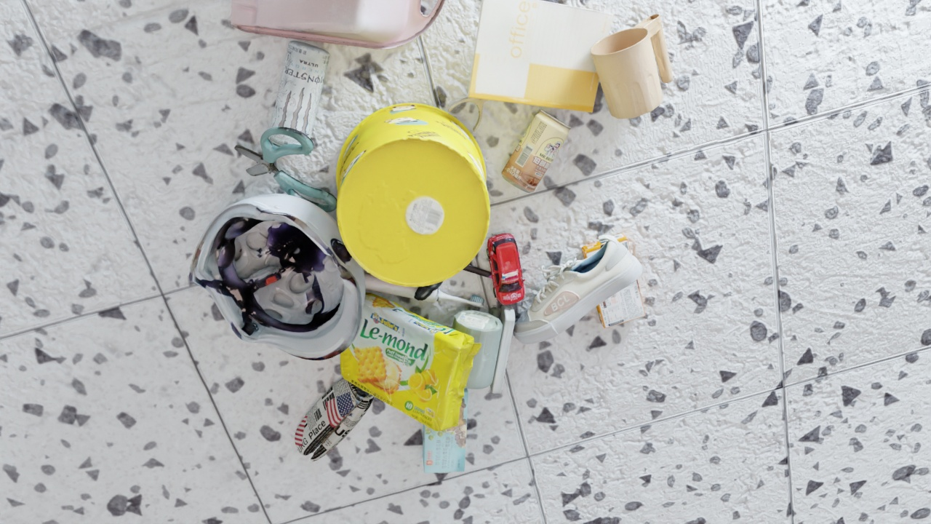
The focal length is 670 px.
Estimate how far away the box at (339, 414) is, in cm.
115.3
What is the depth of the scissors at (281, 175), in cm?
94.8
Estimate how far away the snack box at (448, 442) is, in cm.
118.3
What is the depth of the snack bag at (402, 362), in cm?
106.0
